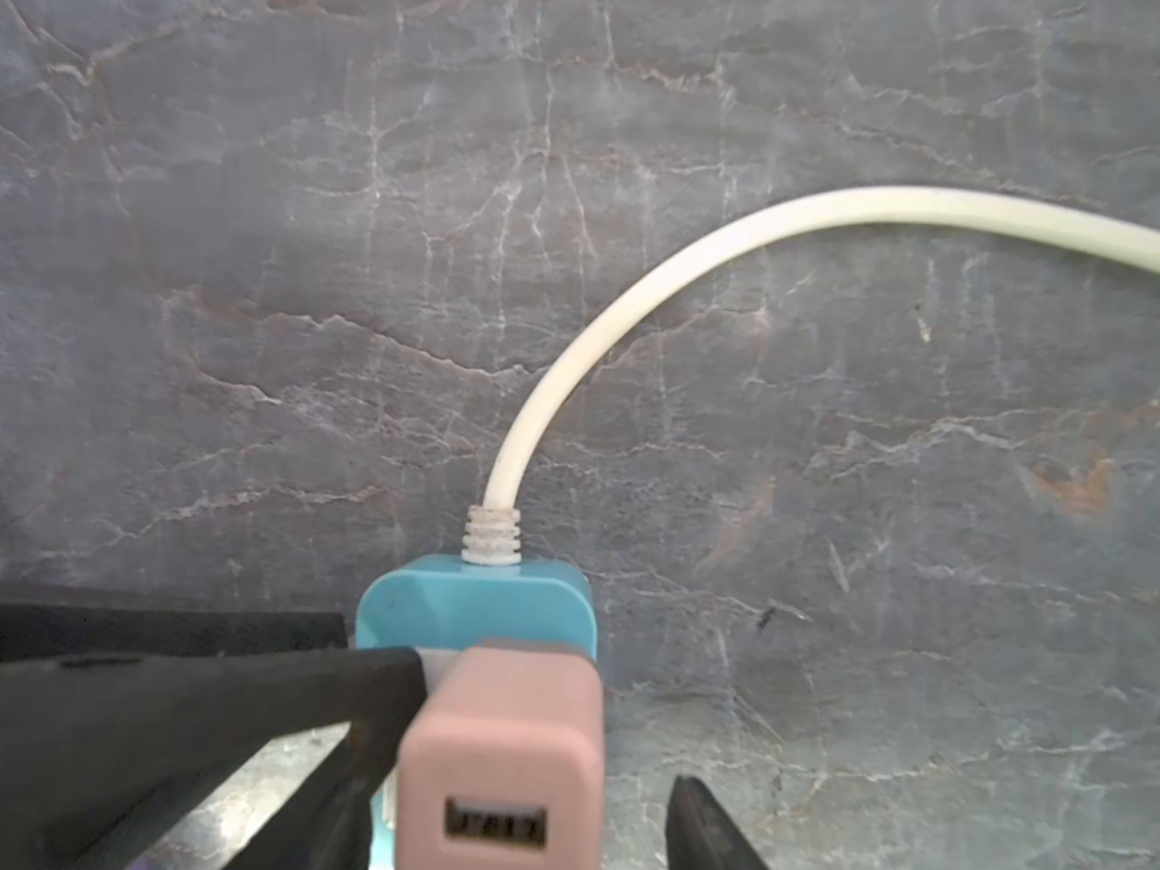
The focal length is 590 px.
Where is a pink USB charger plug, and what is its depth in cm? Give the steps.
Pixel: (500, 791)
Opposite edges: (397, 829), (600, 837)
Span in the image = √((600 - 397)² + (837 - 829)²) = 203 px
Real span ≈ 2.5 cm
Distance from the camera = focal length × real span / span in the image = 590 × 2.5 / 203 = 7.3 cm
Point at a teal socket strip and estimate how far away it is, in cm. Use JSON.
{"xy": [478, 616], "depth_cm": 11.7}
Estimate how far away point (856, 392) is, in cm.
14.3
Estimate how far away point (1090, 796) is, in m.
0.13
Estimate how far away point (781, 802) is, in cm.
14.0
